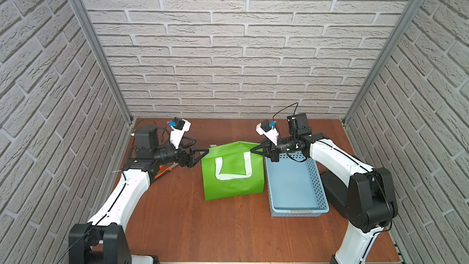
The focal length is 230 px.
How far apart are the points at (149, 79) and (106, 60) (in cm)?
18.6
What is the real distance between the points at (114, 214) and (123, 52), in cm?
76.5
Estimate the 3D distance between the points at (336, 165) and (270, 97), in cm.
64.3
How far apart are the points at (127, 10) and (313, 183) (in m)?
0.988
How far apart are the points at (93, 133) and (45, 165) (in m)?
0.277
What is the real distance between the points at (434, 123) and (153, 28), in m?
1.046
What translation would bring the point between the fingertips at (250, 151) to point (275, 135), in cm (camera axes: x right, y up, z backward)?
7.7, 5.6, 7.0
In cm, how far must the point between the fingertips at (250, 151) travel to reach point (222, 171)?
12.9
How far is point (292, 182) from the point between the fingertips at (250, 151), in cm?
26.6
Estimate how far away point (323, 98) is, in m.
1.170
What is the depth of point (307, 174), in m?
1.016
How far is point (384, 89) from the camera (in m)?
0.984
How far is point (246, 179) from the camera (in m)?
0.874
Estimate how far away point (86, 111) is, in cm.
89.0
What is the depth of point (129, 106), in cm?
120.9
